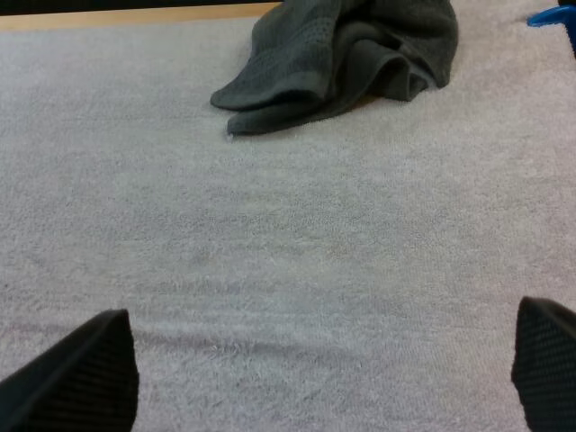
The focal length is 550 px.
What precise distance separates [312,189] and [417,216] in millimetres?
91

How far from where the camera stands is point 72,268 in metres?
0.44

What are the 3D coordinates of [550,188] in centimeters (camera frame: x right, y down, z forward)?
(20.0, -2.8, 43.3)

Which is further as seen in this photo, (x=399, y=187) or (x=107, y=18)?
(x=107, y=18)

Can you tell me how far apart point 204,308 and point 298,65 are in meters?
0.25

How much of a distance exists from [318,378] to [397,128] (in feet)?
0.83

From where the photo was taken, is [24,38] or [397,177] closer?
[397,177]

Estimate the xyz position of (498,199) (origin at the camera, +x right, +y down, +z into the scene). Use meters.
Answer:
(0.159, -0.020, 0.432)

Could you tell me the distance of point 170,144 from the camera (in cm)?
53.1

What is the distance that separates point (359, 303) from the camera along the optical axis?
0.38 m

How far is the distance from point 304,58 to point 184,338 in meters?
0.28

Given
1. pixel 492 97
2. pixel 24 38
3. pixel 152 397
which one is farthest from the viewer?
pixel 24 38

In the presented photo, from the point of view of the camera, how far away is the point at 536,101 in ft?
1.65

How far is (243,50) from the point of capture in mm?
629

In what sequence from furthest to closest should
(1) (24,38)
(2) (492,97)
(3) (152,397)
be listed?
(1) (24,38), (2) (492,97), (3) (152,397)

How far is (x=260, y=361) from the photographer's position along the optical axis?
0.36 meters

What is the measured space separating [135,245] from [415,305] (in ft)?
0.75

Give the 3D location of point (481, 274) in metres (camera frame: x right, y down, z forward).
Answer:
(0.132, 0.035, 0.388)

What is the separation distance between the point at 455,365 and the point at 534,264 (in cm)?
10.0

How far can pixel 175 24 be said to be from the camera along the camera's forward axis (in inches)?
27.17

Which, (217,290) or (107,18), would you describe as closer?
(217,290)

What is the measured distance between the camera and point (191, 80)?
0.60 m

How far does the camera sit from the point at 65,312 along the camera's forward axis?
0.41 metres
